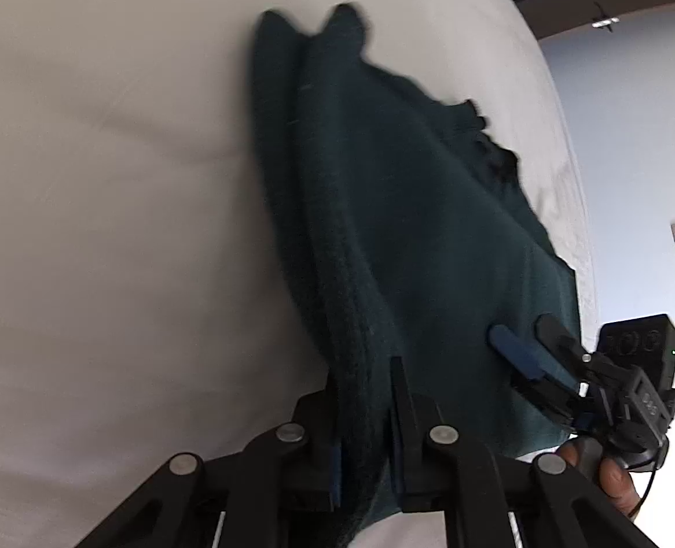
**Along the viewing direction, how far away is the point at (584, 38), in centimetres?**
About 145 centimeters.

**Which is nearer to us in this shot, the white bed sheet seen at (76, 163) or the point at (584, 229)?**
The white bed sheet seen at (76, 163).

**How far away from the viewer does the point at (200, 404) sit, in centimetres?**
About 11 centimeters.

